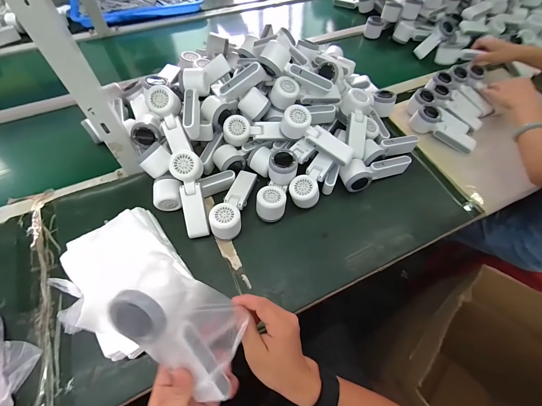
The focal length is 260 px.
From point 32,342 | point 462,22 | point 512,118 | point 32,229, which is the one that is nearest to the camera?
point 32,342

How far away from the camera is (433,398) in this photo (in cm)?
94.4

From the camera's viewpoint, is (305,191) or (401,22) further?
(401,22)

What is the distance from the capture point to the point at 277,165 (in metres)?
0.523

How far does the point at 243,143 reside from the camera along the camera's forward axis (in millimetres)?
593

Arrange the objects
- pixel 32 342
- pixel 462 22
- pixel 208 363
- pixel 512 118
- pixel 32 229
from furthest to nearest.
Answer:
pixel 462 22
pixel 512 118
pixel 32 229
pixel 32 342
pixel 208 363

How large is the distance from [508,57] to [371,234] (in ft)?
2.347

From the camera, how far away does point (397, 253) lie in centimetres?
52.2

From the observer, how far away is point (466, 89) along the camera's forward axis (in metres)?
0.753

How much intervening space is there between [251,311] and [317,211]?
289mm

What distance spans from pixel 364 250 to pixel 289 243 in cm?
15.2

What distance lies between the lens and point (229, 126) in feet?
1.836

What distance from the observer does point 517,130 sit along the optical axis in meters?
0.616

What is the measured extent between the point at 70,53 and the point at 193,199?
28.3 cm

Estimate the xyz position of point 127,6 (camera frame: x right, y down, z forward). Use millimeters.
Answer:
(-533, -732, 984)

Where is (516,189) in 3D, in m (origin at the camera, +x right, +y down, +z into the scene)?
(0.533, -0.029, 0.574)

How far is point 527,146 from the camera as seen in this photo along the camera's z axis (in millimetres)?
566

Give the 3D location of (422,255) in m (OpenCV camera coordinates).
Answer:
(0.661, 0.229, 1.151)

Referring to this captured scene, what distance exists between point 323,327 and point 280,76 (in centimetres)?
59.1

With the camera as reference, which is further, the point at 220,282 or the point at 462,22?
the point at 462,22

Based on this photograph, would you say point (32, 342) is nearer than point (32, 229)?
Yes

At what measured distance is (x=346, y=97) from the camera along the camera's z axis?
23.60 inches

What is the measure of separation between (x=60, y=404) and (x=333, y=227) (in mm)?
518
